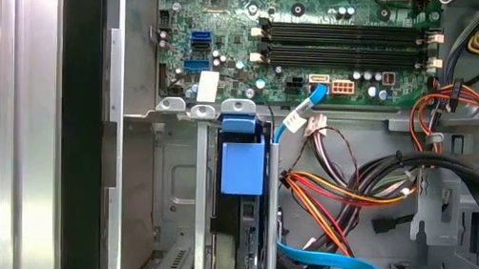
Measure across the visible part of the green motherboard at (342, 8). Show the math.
True span: about 24.2 cm
Edges: (159, 4), (441, 11)
Span in the image = sqrt((441 - 159)^2 + (11 - 4)^2) = 282 px
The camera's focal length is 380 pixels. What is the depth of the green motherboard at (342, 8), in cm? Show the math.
Distance = focal length * true span / span in the image = 380 * 24.2 / 282 = 32.6 cm
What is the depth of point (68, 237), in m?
0.175
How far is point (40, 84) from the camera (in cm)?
34.6
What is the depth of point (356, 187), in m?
0.287
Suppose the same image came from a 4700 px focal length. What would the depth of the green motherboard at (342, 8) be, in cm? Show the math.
Distance = focal length * true span / span in the image = 4700 * 24.2 / 282 = 403.3 cm
